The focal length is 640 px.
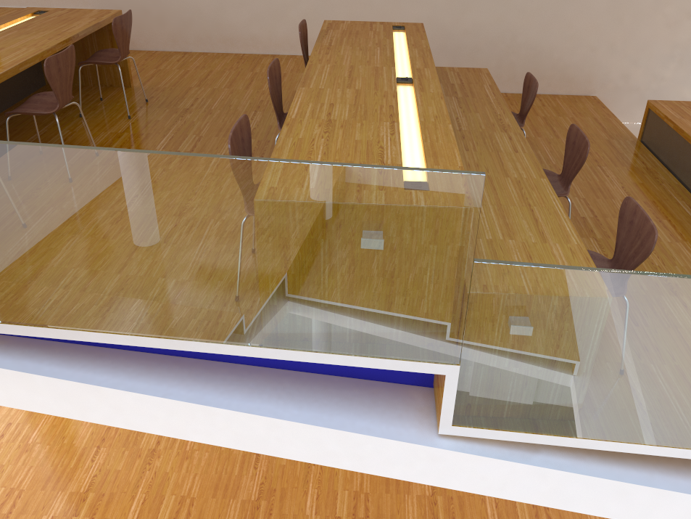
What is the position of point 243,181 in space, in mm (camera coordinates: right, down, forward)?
(-338, -257, 2134)

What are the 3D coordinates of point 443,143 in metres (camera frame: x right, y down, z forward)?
(0.41, -0.49, 2.71)

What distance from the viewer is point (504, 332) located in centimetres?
231

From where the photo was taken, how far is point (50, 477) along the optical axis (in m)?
5.38

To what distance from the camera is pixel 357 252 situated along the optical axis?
2216 mm

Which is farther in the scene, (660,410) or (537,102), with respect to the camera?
(537,102)

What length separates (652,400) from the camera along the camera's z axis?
2.38m

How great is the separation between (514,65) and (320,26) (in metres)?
1.97

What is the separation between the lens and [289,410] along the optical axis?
264 centimetres

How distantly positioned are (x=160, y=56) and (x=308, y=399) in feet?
15.5

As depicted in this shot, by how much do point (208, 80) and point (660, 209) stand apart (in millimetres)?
3787

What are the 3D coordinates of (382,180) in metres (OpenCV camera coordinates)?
(0.12, -0.25, 2.07)

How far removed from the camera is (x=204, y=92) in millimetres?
5332

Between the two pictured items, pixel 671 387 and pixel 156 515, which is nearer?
pixel 671 387

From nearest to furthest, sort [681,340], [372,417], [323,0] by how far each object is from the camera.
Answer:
[681,340], [372,417], [323,0]

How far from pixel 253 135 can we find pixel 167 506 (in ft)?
9.90

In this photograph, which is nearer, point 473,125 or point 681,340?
point 681,340

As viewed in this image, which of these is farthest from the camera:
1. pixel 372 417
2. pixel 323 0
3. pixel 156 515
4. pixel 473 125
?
pixel 323 0

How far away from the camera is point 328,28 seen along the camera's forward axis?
469 centimetres

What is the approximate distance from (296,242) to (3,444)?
15.7 ft

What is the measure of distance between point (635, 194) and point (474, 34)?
2626 mm

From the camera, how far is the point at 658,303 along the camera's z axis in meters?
2.17

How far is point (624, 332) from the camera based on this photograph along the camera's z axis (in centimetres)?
224
